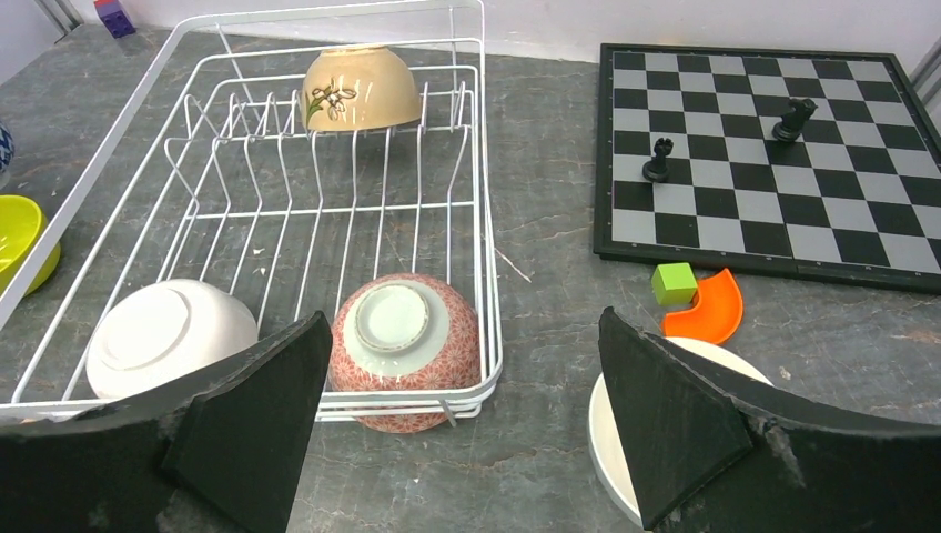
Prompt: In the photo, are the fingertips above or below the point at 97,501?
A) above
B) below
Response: A) above

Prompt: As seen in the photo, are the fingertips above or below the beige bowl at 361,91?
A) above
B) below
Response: B) below

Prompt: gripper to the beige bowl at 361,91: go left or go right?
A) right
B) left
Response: B) left

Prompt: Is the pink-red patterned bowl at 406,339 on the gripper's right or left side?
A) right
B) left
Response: B) left

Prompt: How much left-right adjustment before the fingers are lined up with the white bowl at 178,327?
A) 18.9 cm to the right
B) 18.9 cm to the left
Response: B) 18.9 cm to the left

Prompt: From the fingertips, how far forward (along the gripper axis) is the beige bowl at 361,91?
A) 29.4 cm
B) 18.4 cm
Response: A) 29.4 cm

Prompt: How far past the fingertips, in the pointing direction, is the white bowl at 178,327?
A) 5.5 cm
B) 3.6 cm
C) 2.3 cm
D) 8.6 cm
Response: D) 8.6 cm

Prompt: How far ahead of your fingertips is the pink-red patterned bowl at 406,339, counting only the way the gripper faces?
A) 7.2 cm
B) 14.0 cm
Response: A) 7.2 cm

